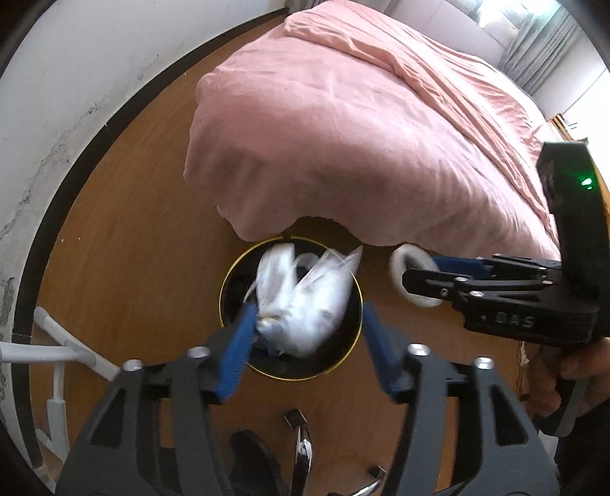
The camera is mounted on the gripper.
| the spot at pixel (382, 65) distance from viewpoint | 46 cm |
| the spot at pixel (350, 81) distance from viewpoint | 36 cm |
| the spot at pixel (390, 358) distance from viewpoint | 8 cm |
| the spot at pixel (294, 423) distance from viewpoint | 46 cm |
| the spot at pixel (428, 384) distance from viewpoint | 6 cm |
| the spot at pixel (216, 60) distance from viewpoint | 94 cm |
